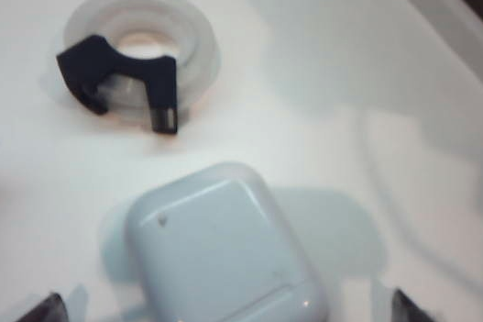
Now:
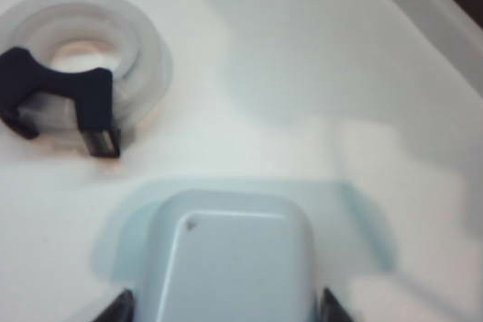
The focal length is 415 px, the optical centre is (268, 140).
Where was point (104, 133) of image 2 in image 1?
[169, 111]
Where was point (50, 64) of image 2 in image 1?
[121, 51]
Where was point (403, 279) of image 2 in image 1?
[421, 251]
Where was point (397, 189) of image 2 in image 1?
[416, 174]
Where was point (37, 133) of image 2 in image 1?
[106, 110]
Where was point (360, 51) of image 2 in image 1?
[385, 52]
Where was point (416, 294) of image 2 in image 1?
[432, 264]
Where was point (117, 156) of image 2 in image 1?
[175, 133]
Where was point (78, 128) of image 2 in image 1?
[148, 106]
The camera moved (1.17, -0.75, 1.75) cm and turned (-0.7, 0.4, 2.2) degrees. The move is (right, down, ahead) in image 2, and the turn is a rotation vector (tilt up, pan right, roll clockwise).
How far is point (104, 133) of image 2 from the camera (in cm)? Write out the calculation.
Match in image 1: (169, 111)
Lens distortion: small
Without the rotation = (169, 111) rotated by (0.7, -0.4, -2.2) degrees = (165, 110)
Shift in x = 165 - 104 = 61 px
Pixels from centre = 165 - 268 = -103 px
Depth = (focal length * move right - pixels from centre * move ahead) / shift = (415 * 1.17 - (-103) * 1.75) / 61 = (485.55 - (-180.25)) / 61 = 665.8 / 61 = 10.9 cm
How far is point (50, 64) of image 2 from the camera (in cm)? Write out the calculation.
Match in image 1: (121, 51)
Lens distortion: small
Without the rotation = (121, 51) rotated by (0.7, -0.4, -2.2) degrees = (114, 51)
Shift in x = 114 - 50 = 64 px
Pixels from centre = 114 - 268 = -154 px
Depth = (focal length * move right - pixels from centre * move ahead) / shift = (415 * 1.17 - (-154) * 1.75) / 64 = (485.55 - (-269.5)) / 64 = 755.05 / 64 = 11.8 cm
